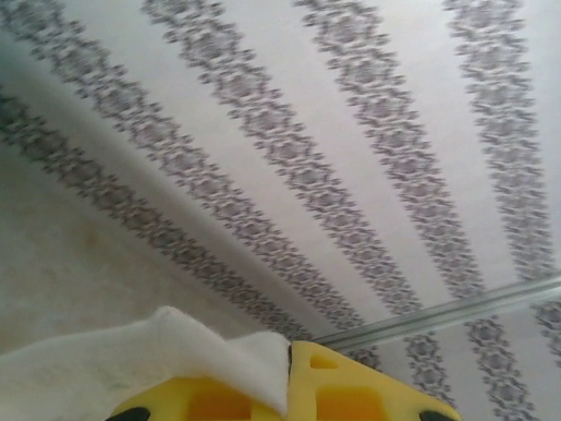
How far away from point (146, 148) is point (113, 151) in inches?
1.71

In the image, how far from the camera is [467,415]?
821 millimetres

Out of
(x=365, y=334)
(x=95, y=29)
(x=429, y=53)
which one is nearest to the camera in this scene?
(x=95, y=29)

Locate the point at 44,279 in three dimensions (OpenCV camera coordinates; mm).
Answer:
(-314, 92, 567)

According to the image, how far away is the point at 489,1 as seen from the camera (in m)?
0.440

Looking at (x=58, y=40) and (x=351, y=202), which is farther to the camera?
(x=351, y=202)

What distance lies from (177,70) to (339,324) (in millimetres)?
709

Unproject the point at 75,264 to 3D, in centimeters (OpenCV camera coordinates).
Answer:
(-29.7, 7.8, 62.0)

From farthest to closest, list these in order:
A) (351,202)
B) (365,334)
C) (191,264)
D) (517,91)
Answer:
(365,334) → (191,264) → (351,202) → (517,91)

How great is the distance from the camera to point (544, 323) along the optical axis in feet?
2.763

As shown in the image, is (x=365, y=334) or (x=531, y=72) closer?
(x=531, y=72)

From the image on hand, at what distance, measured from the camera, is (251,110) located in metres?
0.530

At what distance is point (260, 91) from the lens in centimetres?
51.0

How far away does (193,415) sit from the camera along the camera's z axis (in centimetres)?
6.9

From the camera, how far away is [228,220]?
2.270 feet

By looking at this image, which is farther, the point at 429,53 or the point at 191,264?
the point at 191,264

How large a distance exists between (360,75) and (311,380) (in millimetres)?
475

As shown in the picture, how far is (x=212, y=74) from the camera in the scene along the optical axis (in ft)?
1.606

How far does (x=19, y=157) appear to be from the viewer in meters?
0.566

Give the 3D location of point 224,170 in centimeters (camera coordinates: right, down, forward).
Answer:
(-7.8, -5.6, 60.7)

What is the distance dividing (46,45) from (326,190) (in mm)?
402

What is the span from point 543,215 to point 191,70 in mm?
618

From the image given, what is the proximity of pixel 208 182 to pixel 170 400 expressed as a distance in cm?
56.8
